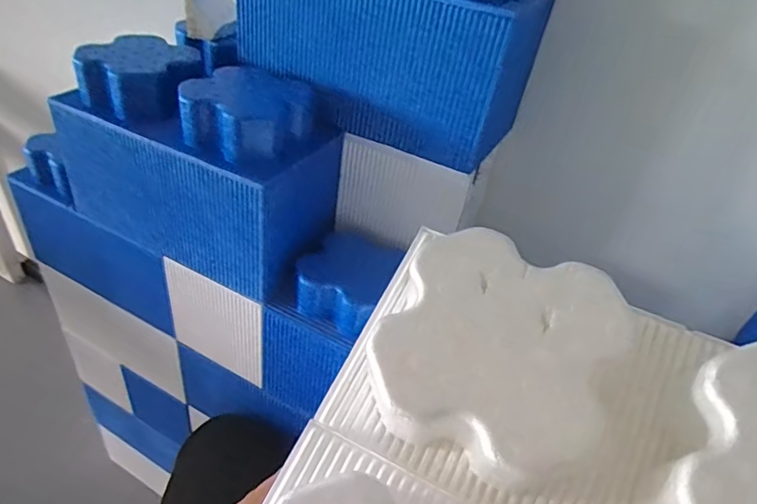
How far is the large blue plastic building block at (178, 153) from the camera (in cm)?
60.8
